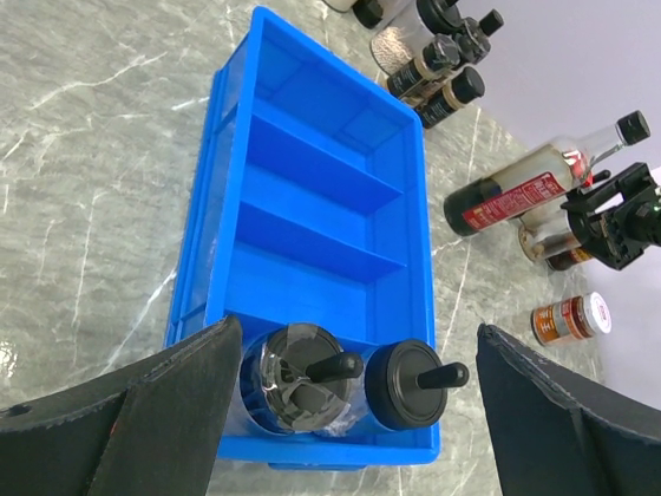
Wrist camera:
Q: Do you think the jar @ [578, 318] or the blue tray is closer to the camera? Reply in plain English.
A: The blue tray is in front.
Q: Can I get the width of the jar @ [578, 318]? Reply in plain English.
A: Looks like 2.3 inches.
Q: How long would the jar @ [578, 318] be if I held it up to a ruler? Reply in plain English.
A: 4.2 inches, roughly.
Q: What's the as-the-crow-flies distance from the jar @ [578, 318] to the black cap @ [633, 126]? Reply in plain English.
A: Approximately 10.7 inches.
Q: Which is closer: the black-capped bottle @ [465, 87], the black cap @ [633, 126]? Reply in plain English.
A: The black cap is closest.
